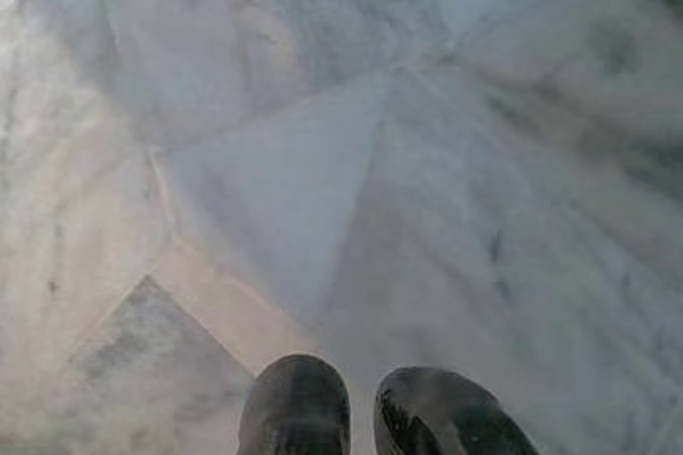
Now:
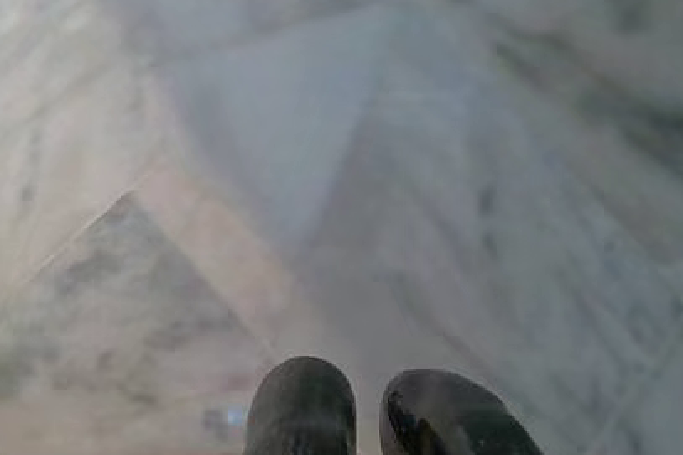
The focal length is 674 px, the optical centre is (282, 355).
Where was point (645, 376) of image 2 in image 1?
[678, 408]
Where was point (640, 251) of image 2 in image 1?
[657, 282]
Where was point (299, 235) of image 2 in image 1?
[315, 300]
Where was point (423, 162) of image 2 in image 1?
[429, 217]
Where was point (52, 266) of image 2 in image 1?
[82, 351]
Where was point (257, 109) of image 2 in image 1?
[264, 185]
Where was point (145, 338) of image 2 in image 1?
[174, 413]
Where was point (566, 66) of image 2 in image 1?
[560, 111]
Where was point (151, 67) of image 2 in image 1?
[161, 156]
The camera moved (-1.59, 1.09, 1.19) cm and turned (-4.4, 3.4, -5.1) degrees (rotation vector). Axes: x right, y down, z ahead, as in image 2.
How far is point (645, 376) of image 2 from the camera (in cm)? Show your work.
In image 1: (678, 408)
Lens distortion: small
Corrected for the turn = (678, 408) rotated by (4.4, -3.4, 5.1) degrees = (621, 387)
Parallax in x = 621 − 645 = -24 px
Pixels from centre = 621 − 282 = 339 px
Depth = (focal length × move right − pixels from centre × move ahead) ÷ parallax = (674 × (-1.59) − 339 × 1.19) ÷ (-24) = (-1071.66 − 403.41) ÷ (-24) = -1475.07 ÷ (-24) = 61.5 cm
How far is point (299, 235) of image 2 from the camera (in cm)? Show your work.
In image 1: (315, 300)
Lens distortion: small
Corrected for the turn = (315, 300) rotated by (4.4, -3.4, 5.1) degrees = (282, 249)
Parallax in x = 282 − 299 = -17 px
Pixels from centre = 282 − 282 = 0 px
Depth = (focal length × move right − pixels from centre × move ahead) ÷ parallax = (674 × (-1.59) − 0 × 1.19) ÷ (-17) = (-1071.66 − 0) ÷ (-17) = -1071.66 ÷ (-17) = 63.0 cm
